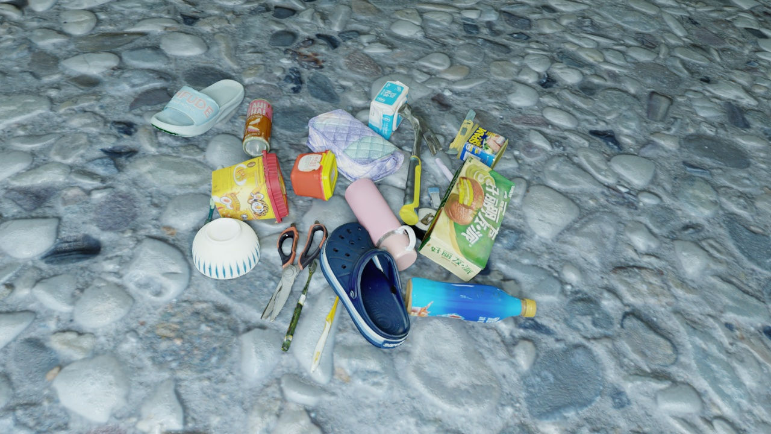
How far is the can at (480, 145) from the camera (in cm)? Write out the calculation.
Edge pixels: (465, 142), (501, 156)
Physical size parallel to the image plane ≈ 8.8 cm
Size in pixels = √((501 − 465)² + (156 − 142)²) = 39 px
Focal length ≈ 550 px
Depth = focal length × physical size ÷ size in pixels = 550 × 8.8 ÷ 39 = 124.1 cm
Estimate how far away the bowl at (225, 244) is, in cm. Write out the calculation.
Edge pixels: (191, 248), (260, 248)
Physical size parallel to the image plane ≈ 12.0 cm
Size in pixels = 260 − 191 = 69 px
Depth = focal length × physical size ÷ size in pixels = 550 × 12.0 ÷ 69 = 95.7 cm
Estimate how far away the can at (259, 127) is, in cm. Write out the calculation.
Edge pixels: (260, 98), (255, 156)
Physical size parallel to the image plane ≈ 12.8 cm
Size in pixels = √((260 − 255)² + (156 − 98)²) = 58 px
Depth = focal length × physical size ÷ size in pixels = 550 × 12.8 ÷ 58 = 121.4 cm
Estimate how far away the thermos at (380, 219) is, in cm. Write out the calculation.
Edge pixels: (349, 184), (413, 262)
Physical size parallel to the image plane ≈ 18.9 cm
Size in pixels = √((413 − 349)² + (262 − 184)²) = 101 px
Depth = focal length × physical size ÷ size in pixels = 550 × 18.9 ÷ 101 = 102.9 cm
